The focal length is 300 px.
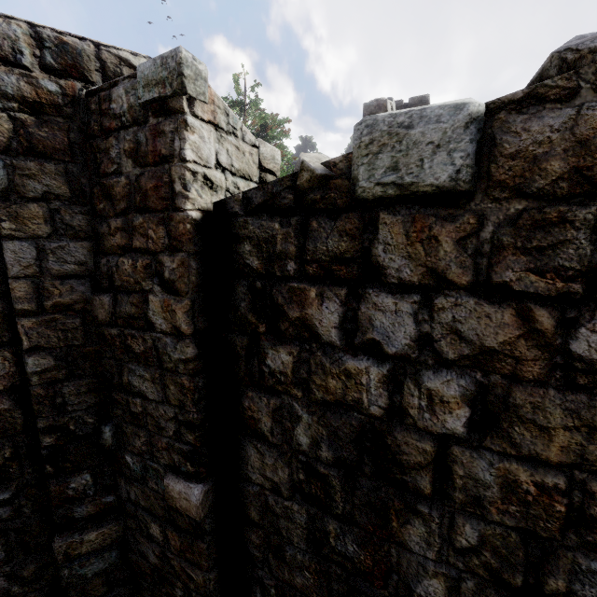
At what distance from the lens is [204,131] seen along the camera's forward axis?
230 centimetres

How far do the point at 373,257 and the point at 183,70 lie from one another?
184 cm

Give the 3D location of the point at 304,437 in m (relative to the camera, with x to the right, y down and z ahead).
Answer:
(0.05, 1.10, 2.38)

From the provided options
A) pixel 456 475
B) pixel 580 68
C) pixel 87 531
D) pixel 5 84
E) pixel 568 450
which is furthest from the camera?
pixel 87 531

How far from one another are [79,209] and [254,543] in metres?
3.51

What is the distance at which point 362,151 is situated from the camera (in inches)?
70.7

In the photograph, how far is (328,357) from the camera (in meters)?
2.16

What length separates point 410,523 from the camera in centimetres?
210

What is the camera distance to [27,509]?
314cm

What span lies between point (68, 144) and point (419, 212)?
2.92m

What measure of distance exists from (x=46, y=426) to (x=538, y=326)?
404 centimetres

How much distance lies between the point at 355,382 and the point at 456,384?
2.07ft

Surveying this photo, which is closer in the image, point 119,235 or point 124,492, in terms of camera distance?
point 119,235

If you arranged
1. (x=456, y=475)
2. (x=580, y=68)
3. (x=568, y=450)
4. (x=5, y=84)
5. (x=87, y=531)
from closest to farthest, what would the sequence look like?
(x=580, y=68) → (x=568, y=450) → (x=456, y=475) → (x=5, y=84) → (x=87, y=531)

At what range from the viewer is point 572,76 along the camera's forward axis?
4.61ft

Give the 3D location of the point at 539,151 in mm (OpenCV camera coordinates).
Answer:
(1207, -735, 1494)

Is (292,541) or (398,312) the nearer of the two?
(398,312)

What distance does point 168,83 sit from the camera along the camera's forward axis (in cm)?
210

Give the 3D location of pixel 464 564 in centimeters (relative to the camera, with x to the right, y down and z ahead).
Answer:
(110, 177, 198)

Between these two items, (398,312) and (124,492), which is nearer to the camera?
(398,312)

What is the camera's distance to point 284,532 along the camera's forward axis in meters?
2.66

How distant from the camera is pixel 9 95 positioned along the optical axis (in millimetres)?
2342

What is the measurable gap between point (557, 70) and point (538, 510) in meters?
2.37
